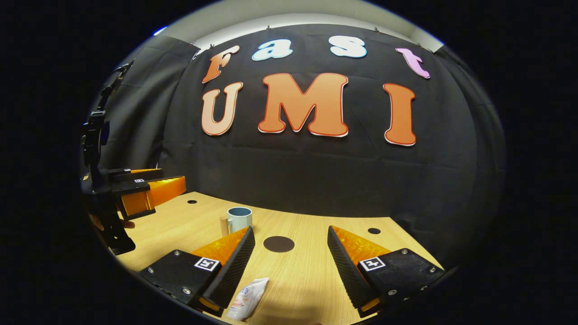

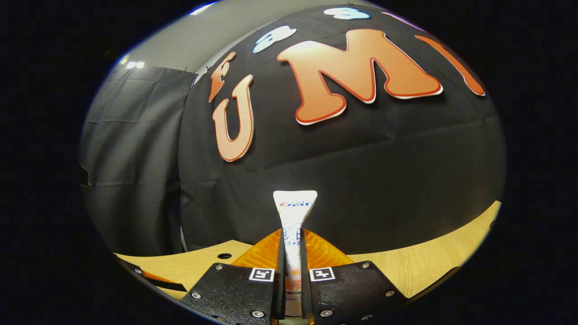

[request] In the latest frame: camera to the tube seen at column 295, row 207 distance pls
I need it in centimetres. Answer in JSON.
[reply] {"answer_cm": 15.8}
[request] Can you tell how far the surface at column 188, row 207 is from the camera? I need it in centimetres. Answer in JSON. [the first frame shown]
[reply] {"answer_cm": 49.8}
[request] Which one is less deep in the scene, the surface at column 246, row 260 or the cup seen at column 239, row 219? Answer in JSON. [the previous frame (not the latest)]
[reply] {"answer": "surface at column 246, row 260"}
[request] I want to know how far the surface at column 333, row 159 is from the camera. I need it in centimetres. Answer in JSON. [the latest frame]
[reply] {"answer_cm": 27.8}
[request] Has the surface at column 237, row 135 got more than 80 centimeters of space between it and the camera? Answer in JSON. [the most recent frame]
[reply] {"answer": false}
